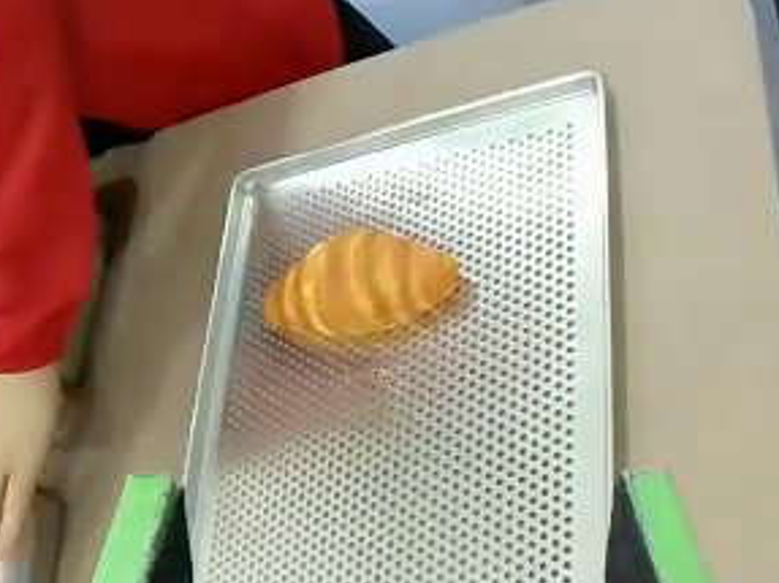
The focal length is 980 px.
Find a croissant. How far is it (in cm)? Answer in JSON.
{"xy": [367, 283], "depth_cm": 60.1}
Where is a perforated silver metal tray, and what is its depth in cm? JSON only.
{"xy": [403, 492], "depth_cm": 56.7}
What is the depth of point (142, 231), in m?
0.817
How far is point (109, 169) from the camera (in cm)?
88.3
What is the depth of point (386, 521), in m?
0.563
